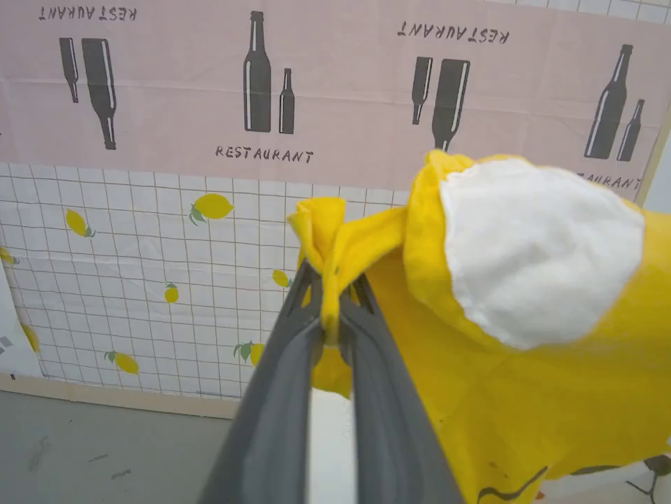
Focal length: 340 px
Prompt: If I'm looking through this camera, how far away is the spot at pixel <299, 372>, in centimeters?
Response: About 6.8 centimeters.

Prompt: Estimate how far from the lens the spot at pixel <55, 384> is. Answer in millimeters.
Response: I'd estimate 838 millimeters.

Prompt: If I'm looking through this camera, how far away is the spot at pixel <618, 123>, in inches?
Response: Estimated at 23.2 inches.

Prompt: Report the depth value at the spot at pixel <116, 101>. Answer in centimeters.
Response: Depth: 56.0 centimeters.

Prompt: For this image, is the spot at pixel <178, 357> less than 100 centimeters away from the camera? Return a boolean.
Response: True

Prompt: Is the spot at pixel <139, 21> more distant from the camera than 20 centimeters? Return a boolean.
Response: True

